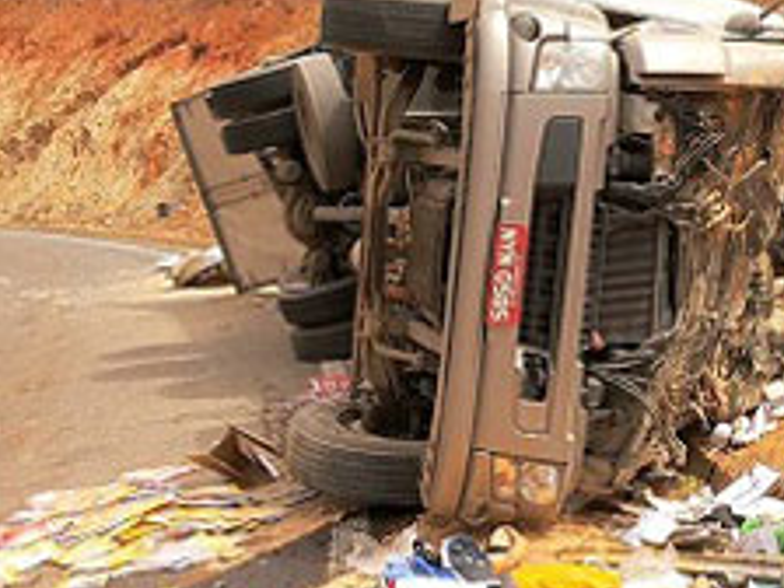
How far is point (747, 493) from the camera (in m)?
6.225
